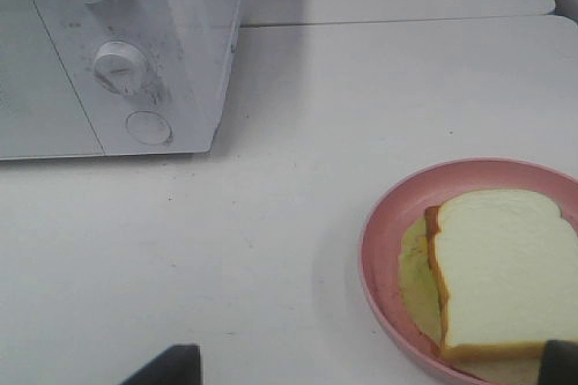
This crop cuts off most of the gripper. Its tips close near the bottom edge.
sideways alignment to the pink plate at pixel (387, 227) = right: 2.1 cm
the sandwich at pixel (520, 274) side relative to gripper (left/right) = right
TCP to the pink plate at pixel (387, 227) along tool axis = 32.0 cm
